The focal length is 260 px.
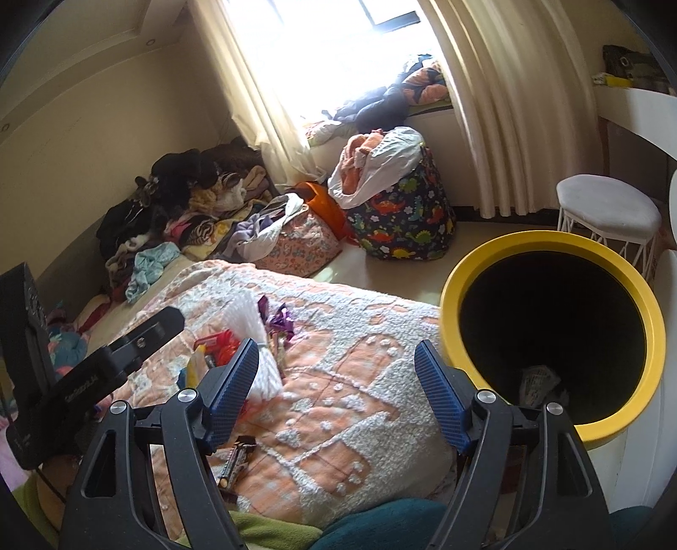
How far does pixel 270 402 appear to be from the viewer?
0.251 m

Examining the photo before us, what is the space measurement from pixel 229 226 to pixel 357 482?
1.738 m

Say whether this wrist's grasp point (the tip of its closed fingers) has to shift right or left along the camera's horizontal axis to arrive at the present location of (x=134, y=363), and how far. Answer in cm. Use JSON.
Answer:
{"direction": "left", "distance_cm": 10.6}

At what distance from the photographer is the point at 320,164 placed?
5.630 ft

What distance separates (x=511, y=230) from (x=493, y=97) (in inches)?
26.13

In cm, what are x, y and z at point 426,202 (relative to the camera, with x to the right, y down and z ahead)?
(38.9, -32.7, 105.0)

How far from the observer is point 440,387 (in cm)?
8.6

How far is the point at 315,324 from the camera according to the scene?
0.347 metres

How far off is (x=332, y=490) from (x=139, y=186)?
243.7 cm

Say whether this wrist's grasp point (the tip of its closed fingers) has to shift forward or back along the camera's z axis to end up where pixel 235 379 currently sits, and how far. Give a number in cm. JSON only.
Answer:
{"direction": "back", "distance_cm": 3.8}

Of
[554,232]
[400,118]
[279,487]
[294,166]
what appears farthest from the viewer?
[294,166]

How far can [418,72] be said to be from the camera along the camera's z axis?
0.975 m

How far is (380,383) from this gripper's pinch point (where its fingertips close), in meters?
0.142

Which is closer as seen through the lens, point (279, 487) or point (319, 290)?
point (279, 487)

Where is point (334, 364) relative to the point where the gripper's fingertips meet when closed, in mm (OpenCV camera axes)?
(-4, 60, 150)

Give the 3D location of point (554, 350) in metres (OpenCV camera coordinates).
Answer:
(0.352, 0.117, 0.297)

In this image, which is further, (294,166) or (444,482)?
(294,166)

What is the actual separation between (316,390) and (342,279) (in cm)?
112.8

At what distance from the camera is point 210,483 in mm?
44

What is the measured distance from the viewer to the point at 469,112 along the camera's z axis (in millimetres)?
806

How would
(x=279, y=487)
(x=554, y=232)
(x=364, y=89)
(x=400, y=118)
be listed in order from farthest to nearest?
(x=364, y=89) > (x=400, y=118) > (x=554, y=232) > (x=279, y=487)

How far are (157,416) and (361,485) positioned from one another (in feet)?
0.645

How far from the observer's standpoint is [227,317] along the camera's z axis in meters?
0.317

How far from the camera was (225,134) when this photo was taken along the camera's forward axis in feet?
6.832

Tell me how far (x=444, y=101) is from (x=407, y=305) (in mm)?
1182

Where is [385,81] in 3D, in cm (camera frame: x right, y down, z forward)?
(28.7, -115.9, 119.3)

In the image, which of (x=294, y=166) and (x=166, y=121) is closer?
(x=294, y=166)
